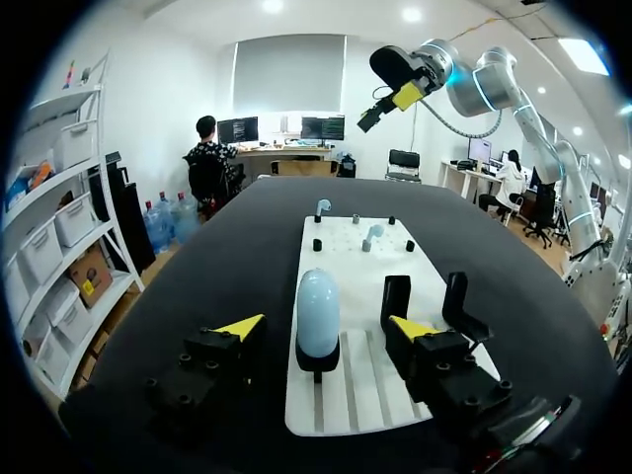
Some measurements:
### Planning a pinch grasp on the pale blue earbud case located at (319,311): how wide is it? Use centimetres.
2.2 cm

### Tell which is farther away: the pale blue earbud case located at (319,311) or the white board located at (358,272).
The white board

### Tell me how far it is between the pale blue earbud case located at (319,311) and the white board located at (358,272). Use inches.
4.6 in

